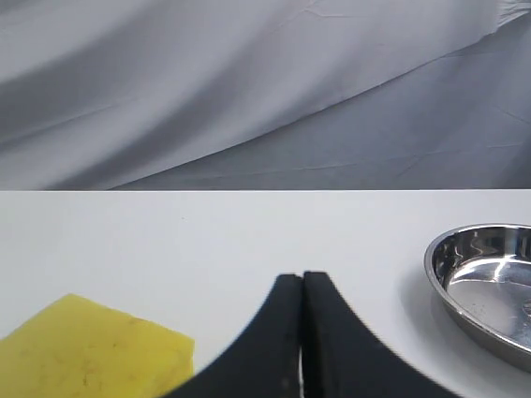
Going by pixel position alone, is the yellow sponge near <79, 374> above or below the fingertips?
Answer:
below
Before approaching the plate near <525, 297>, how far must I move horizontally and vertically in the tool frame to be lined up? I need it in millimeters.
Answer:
217 millimeters right, 171 millimeters down
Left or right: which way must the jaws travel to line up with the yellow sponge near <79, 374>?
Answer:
left
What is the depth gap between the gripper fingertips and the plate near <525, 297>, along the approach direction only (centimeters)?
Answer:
approximately 28.6 centimeters
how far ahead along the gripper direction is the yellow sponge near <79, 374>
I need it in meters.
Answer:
approximately 0.126 meters
